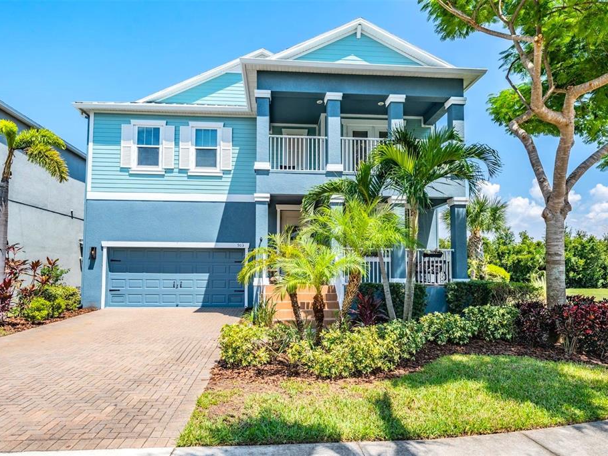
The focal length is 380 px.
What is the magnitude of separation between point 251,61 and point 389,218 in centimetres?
682

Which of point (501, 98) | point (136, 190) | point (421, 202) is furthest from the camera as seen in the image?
point (136, 190)

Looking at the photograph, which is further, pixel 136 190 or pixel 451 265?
pixel 136 190

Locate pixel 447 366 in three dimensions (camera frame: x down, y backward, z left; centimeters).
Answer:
(223, -619, -231)

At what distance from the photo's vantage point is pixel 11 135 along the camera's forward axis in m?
10.4

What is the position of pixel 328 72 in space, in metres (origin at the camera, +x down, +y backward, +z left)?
(-4.84, -11.92, -0.77)

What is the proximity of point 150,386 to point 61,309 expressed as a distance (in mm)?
7838

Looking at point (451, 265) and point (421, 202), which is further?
point (451, 265)

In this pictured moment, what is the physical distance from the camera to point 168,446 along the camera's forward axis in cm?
384

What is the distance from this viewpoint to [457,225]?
11.8m

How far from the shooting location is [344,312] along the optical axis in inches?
282

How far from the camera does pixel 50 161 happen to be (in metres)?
11.1

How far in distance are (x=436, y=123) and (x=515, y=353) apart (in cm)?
958

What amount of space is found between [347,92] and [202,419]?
33.8 feet

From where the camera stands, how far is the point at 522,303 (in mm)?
8662

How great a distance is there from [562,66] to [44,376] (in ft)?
41.5

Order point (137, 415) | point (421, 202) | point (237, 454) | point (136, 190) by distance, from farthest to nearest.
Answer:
point (136, 190)
point (421, 202)
point (137, 415)
point (237, 454)

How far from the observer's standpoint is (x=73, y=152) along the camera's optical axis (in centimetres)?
1847

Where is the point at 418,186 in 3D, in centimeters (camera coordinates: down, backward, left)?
(-82, -761, -226)

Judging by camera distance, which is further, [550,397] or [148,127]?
[148,127]

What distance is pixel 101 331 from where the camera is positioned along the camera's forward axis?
9704 mm

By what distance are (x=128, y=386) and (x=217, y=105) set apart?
11758 mm

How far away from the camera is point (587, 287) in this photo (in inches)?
861
